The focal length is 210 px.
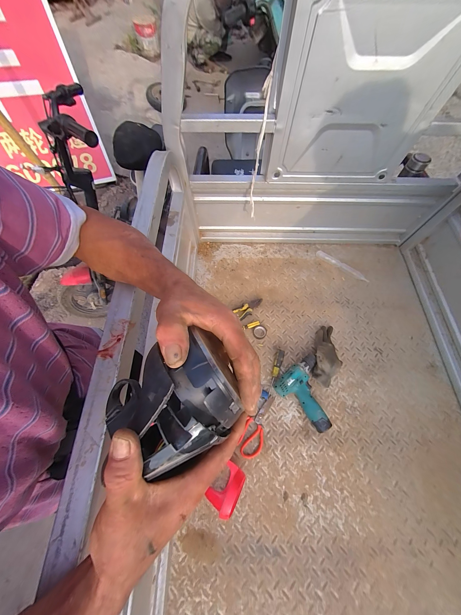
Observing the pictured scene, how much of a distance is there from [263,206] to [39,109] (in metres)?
2.108

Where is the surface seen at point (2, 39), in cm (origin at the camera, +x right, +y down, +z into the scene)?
(-160.9, -188.7, 150.1)

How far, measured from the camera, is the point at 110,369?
0.311 m

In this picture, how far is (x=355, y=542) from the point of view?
566 millimetres

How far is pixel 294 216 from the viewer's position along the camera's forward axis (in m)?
0.888

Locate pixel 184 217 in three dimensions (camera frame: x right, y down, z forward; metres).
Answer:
(-0.171, -0.334, 0.786)

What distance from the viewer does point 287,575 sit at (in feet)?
1.775

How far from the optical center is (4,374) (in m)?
0.214

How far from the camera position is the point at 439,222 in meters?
0.831

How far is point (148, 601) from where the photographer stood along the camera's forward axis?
0.477 meters

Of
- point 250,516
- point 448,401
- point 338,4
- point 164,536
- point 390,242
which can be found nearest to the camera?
point 164,536

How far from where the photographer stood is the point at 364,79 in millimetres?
498

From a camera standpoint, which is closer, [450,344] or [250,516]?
[250,516]

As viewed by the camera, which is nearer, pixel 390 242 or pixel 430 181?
pixel 430 181

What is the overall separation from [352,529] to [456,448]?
1.389 feet

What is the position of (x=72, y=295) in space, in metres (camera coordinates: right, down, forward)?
(-0.906, -0.067, 1.221)

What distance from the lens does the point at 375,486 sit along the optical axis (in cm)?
61.6

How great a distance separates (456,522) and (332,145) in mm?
1120

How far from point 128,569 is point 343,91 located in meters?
0.868

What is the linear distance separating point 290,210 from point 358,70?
40.4 cm

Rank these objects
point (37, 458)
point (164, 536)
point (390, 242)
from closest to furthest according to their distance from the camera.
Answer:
point (164, 536), point (37, 458), point (390, 242)

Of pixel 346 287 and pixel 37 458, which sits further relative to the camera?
pixel 346 287

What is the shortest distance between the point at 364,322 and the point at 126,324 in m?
0.846
